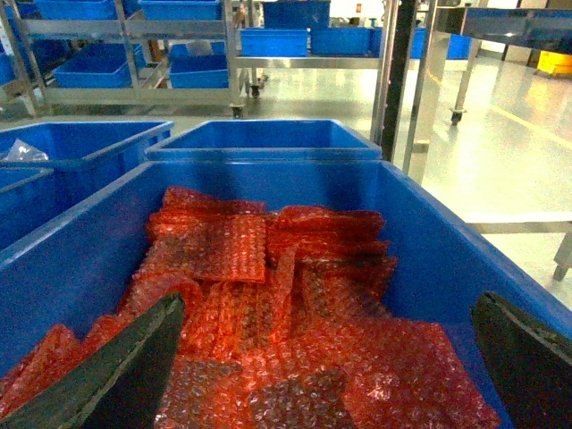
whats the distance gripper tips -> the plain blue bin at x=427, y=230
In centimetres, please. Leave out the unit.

26.7

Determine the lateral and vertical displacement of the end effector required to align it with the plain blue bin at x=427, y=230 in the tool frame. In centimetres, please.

right by 11.6, down by 10.7

